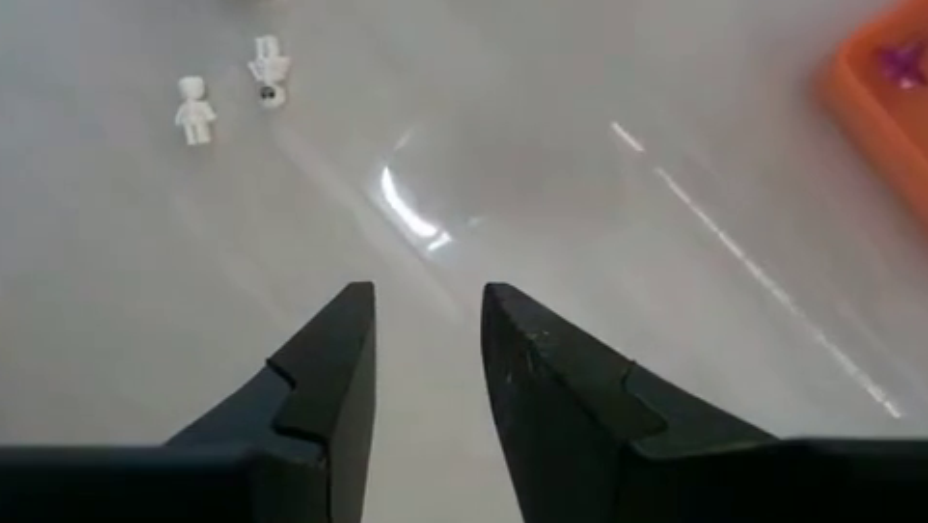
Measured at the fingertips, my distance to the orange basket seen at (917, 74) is 273 millimetres.
